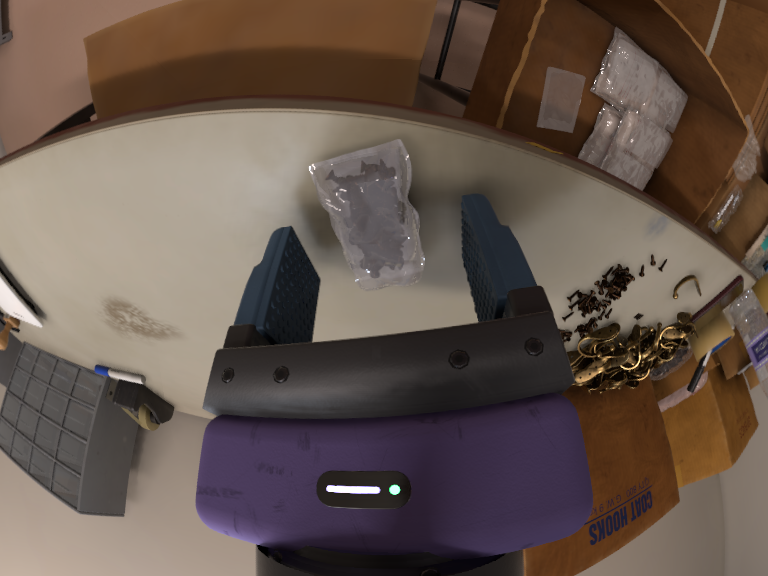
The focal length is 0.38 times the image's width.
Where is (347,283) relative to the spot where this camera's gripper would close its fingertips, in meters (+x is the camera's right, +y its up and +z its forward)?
(-0.022, -0.018, 0.048)

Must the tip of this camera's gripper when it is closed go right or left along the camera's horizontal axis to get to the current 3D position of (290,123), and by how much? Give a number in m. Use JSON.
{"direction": "left", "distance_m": 0.037}

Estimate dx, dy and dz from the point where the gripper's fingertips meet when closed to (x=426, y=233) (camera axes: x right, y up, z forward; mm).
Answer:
(23, 7, 18)

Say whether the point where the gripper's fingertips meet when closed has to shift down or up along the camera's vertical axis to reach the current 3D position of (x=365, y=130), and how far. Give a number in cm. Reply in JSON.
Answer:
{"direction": "up", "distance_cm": 4.2}

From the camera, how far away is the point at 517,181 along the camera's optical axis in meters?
0.12

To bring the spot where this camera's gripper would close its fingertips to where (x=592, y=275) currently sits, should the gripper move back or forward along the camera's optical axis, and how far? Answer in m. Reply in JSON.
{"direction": "forward", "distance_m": 0.046}

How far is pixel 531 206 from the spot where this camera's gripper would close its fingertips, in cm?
8.0

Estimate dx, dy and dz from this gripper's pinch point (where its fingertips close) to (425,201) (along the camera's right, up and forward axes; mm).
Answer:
(20, 20, 3)

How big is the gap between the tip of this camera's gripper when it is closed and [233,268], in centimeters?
9.9

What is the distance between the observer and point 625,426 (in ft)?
1.00

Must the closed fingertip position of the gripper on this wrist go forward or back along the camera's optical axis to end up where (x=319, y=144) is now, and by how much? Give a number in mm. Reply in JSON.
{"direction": "back", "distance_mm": 21}

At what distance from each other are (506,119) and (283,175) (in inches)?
12.15

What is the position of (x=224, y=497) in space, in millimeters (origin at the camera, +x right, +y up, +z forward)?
(-37, -49, 48)

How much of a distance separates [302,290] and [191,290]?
11.8 centimetres

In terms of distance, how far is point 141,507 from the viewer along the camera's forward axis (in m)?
0.37

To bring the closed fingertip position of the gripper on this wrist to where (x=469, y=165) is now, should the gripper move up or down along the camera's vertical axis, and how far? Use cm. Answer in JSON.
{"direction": "up", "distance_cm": 3.3}

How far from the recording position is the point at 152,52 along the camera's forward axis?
0.20m

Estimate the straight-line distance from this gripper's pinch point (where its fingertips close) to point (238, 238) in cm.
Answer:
8.1

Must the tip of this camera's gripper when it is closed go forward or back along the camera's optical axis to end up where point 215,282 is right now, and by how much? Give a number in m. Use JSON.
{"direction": "forward", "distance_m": 0.044}

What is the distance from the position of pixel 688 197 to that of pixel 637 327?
0.774ft
